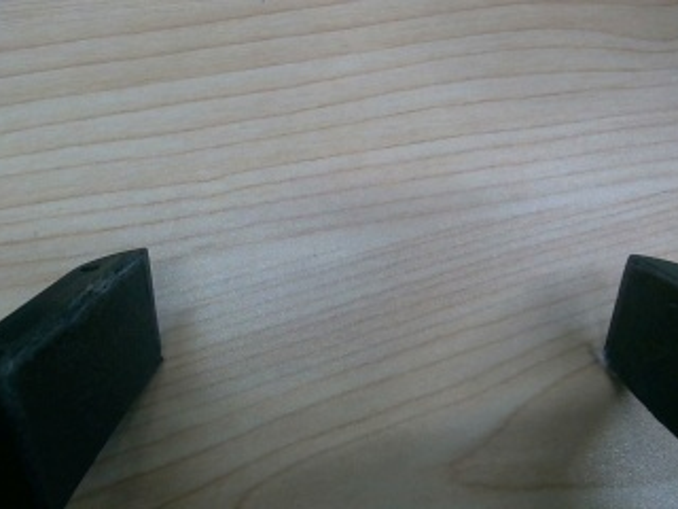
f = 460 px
Would you say the surface at column 130, row 257 sits under 2 in away from the camera? Return a boolean.

false

Distance from camera: which is greater, the surface at column 60, row 247 or the surface at column 365, row 75?

The more distant is the surface at column 365, row 75.

Tell me the distance from the viewpoint to the surface at column 66, row 191. (in inches)

Maybe 4.5 in.

Camera distance of the surface at column 376, row 304 in inches?

4.1 in, roughly.

what is distance of the surface at column 297, row 98 to the camera
(in inches)

About 5.0 in.

